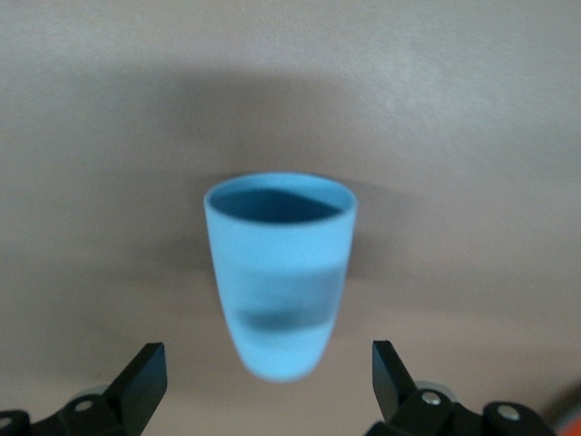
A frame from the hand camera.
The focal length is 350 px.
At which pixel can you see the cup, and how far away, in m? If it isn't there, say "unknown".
<279, 273>, 0.159 m
